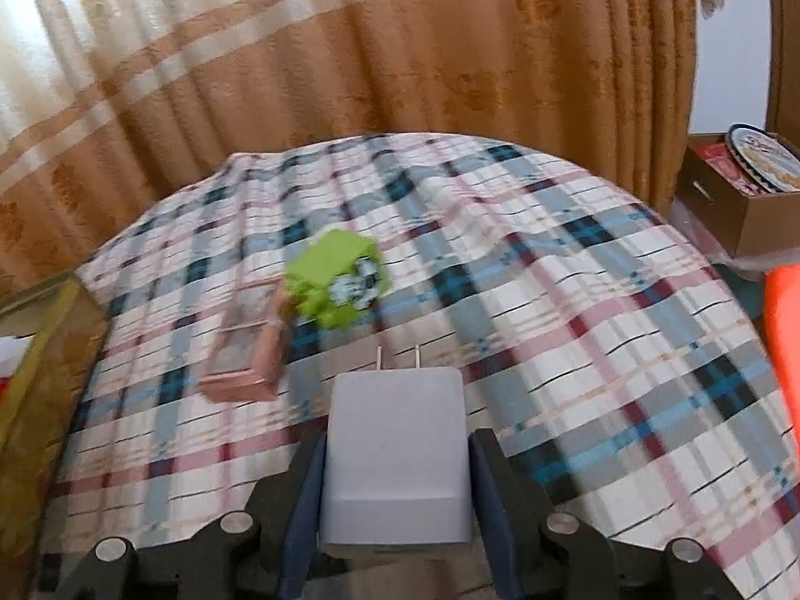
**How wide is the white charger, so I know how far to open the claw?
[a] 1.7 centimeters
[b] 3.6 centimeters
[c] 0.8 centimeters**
[b]

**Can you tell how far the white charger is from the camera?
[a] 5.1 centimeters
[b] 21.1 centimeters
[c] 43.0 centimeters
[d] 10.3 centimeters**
[d]

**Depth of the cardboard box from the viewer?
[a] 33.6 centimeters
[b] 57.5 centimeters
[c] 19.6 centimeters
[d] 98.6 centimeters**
[b]

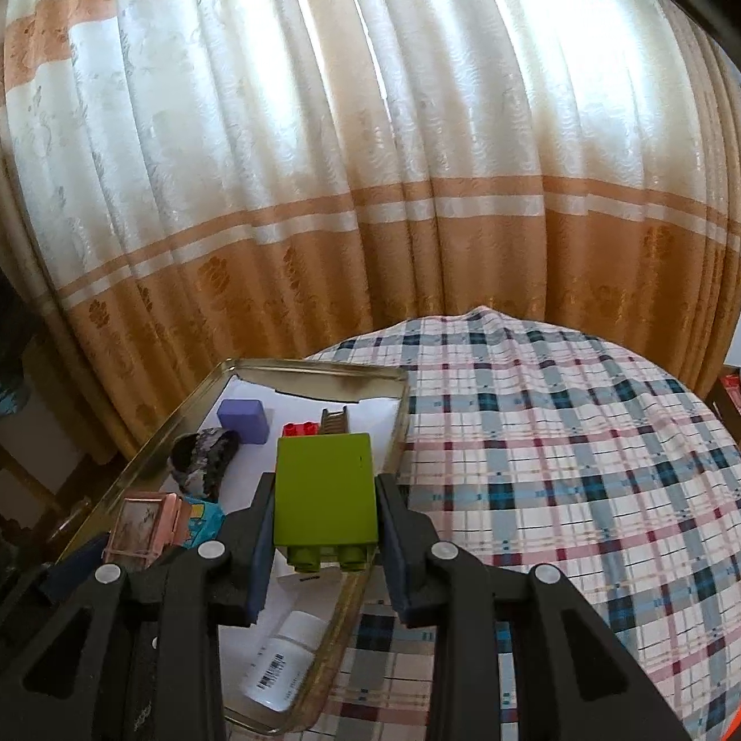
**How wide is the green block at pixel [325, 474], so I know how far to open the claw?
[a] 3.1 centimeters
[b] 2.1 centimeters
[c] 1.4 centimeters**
[a]

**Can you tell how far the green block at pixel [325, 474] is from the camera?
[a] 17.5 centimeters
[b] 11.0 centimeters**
[b]

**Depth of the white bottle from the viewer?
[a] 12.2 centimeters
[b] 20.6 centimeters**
[a]

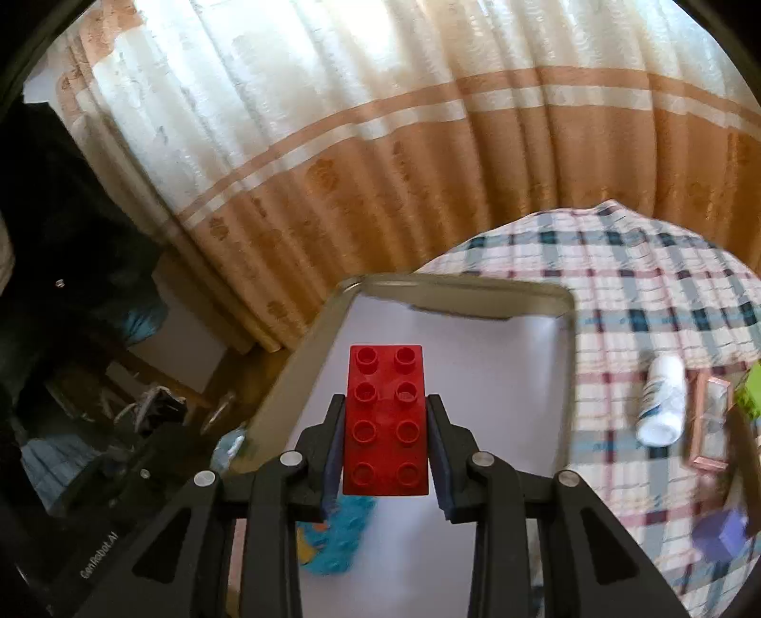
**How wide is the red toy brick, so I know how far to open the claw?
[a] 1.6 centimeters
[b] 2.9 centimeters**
[b]

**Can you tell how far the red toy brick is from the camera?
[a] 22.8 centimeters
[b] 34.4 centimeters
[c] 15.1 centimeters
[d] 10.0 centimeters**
[d]

